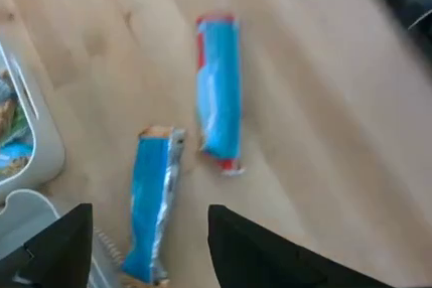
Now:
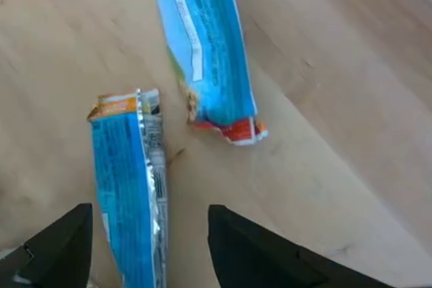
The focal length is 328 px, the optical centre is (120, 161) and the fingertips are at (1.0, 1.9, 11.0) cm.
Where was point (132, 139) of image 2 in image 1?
[162, 155]
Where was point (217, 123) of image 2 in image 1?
[214, 156]
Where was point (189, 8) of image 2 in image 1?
[214, 88]
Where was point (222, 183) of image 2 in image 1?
[210, 195]
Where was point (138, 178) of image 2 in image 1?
[159, 179]
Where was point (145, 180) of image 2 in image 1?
[163, 181]
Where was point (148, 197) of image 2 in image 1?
[164, 188]
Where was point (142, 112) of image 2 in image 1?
[172, 140]
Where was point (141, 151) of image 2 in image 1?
[166, 163]
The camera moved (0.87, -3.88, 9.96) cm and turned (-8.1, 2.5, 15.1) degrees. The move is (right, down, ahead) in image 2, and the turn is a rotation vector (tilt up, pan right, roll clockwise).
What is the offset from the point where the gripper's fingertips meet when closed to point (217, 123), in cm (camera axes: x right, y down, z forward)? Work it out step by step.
Match in image 1: (214, 156)
Lens distortion: small
With the camera's turn undone = (214, 156) rotated by (8.1, -2.5, -15.1) degrees = (190, 87)
Shift in y = 87 − 123 = -36 px
Pixels from centre = 87 − 161 = -74 px
Depth = (focal length × move down − pixels from centre × move ahead) ÷ shift = (328 × (-3.88) − (-74) × 9.96) ÷ (-36) = (-1272.64 − (-737.04)) ÷ (-36) = -535.6 ÷ (-36) = 14.9 cm
Right of the camera = (x − centre x) × depth ÷ focal length = (217 − 120) × 14.9 ÷ 328 = 4.4 cm
Down from the camera = (y − centre y) × depth ÷ focal length = (123 − 161) × 14.9 ÷ 328 = -1.7 cm
From the fingertips = (right, down, depth) − fingertips = (4.4, -1.7, 14.9) − (1.0, 1.9, 11.0) = (3.4, -3.6, 3.9) cm
Between the fingers? no
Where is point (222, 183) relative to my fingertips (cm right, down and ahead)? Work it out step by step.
Match in image 1: (210, 195)
Lens distortion: small
With the camera's turn undone = (210, 195) rotated by (8.1, -2.5, -15.1) degrees = (195, 126)
Shift in y = 126 − 183 = -57 px
Pixels from centre = 126 − 161 = -35 px
Depth = (focal length × move down − pixels from centre × move ahead) ÷ shift = (328 × (-3.88) − (-35) × 9.96) ÷ (-57) = (-1272.64 − (-348.6)) ÷ (-57) = -924.04 ÷ (-57) = 16.2 cm
Right of the camera = (x − centre x) × depth ÷ focal length = (222 − 120) × 16.2 ÷ 328 = 5.0 cm
Down from the camera = (y − centre y) × depth ÷ focal length = (183 − 161) × 16.2 ÷ 328 = 1.1 cm
From the fingertips = (right, down, depth) − fingertips = (5.0, 1.1, 16.2) − (1.0, 1.9, 11.0) = (4.0, -0.8, 5.2) cm
Between the fingers? no
